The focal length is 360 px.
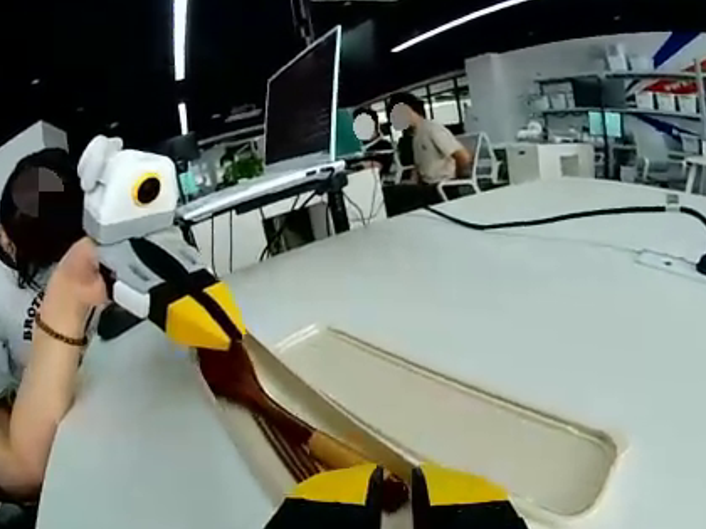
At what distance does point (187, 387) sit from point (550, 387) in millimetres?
262

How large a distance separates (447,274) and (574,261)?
0.457 ft

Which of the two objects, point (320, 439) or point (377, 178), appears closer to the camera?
point (320, 439)

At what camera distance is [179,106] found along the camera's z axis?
4.62 m

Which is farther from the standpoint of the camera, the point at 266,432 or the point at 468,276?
the point at 468,276

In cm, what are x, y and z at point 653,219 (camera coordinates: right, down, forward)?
(46.9, -9.0, 41.1)

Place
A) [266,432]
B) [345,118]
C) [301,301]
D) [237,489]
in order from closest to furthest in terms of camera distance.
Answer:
[237,489] → [266,432] → [301,301] → [345,118]

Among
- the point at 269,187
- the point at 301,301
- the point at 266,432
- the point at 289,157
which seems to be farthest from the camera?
the point at 289,157

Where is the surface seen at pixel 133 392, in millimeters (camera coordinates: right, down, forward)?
(-201, 105, 259)

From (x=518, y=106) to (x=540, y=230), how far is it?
566.1 cm

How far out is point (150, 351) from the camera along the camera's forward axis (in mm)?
331

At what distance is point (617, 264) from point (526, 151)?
10.419 feet

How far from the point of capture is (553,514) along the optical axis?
0.310ft

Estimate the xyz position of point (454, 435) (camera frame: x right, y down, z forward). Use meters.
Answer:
(0.049, 0.084, 0.155)

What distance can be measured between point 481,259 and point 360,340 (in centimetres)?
18.9

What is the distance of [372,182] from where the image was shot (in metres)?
1.94

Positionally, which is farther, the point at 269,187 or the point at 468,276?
the point at 269,187

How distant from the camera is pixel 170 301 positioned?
0.22 meters

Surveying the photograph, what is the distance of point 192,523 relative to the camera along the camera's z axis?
12.8 cm

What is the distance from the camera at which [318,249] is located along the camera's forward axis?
55.5 centimetres

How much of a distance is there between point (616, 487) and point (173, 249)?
32.7 cm

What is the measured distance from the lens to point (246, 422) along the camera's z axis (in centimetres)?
19.9

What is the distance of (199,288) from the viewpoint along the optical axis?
0.24 metres
